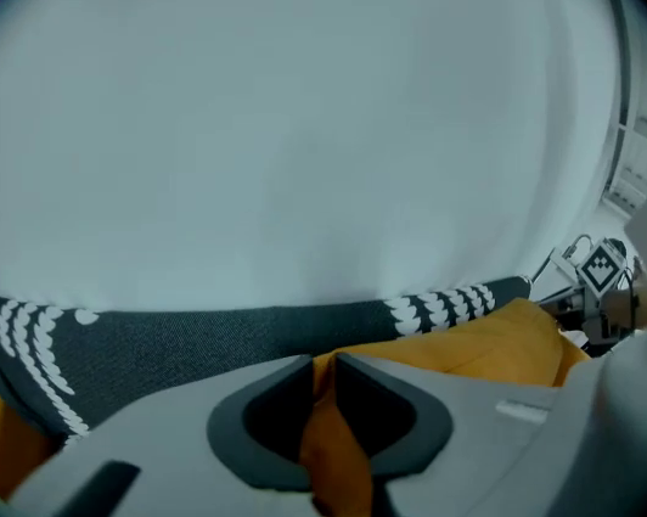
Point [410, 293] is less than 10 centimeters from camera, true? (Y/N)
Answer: N
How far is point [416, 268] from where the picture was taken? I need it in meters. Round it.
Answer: 0.24
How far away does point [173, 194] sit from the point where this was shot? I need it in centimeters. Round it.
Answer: 11
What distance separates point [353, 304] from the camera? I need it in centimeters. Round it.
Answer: 22
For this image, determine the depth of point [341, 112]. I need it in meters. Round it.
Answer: 0.11
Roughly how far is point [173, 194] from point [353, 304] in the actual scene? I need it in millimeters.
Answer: 210
